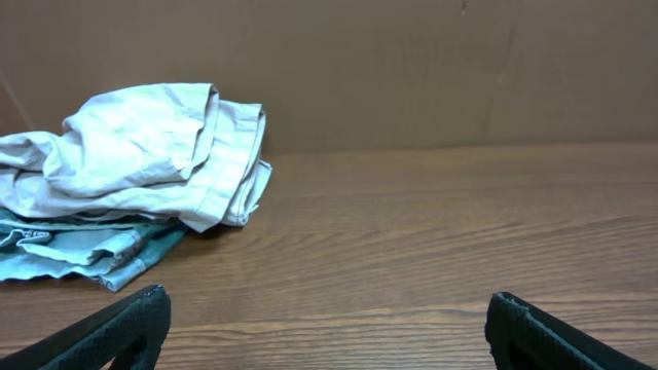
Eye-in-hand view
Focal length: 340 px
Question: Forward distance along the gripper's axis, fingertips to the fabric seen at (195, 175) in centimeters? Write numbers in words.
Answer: Twenty-eight centimetres

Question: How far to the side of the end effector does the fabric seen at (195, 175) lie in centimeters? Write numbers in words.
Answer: Left fifteen centimetres

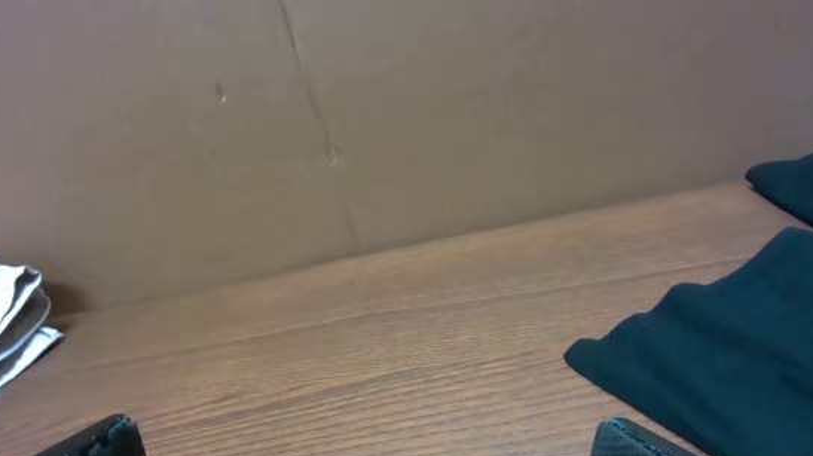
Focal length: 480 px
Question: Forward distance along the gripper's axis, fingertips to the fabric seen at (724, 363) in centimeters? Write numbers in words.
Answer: Twenty centimetres

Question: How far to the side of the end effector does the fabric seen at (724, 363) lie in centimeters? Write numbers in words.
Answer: Right twenty-four centimetres

